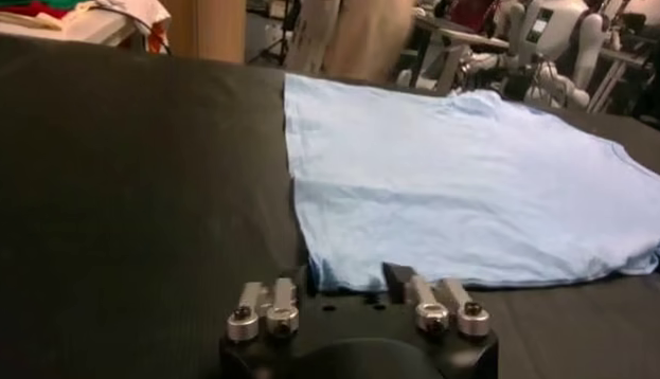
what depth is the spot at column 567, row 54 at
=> 2.13 m.
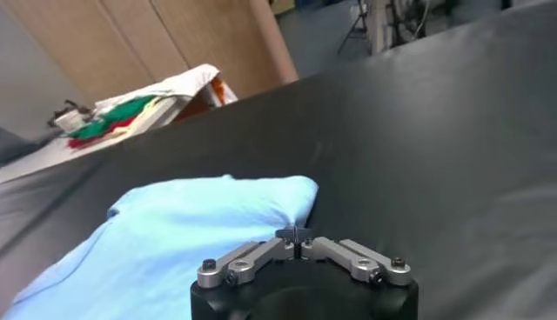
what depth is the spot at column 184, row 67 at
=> 2.05 m.
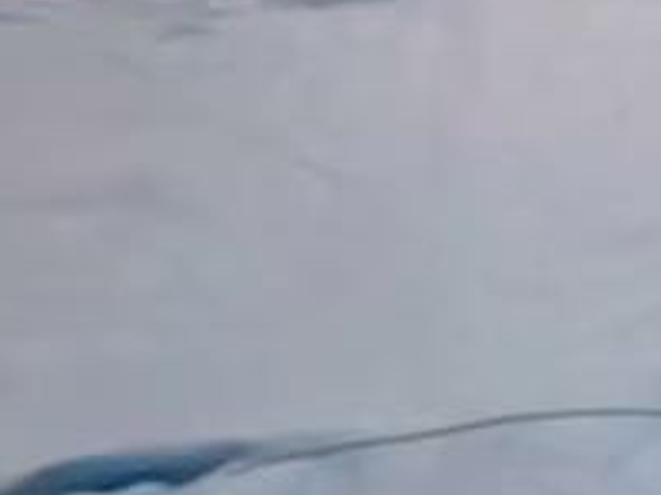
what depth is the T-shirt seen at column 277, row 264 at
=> 0.38 m.
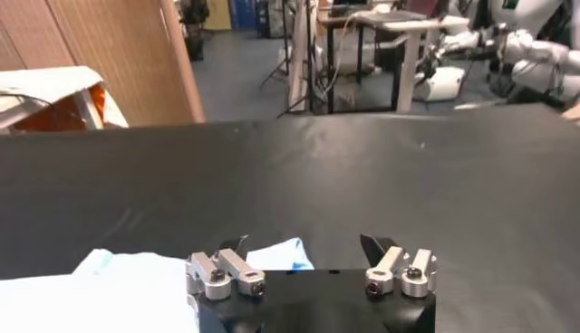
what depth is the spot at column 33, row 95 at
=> 0.88 m.
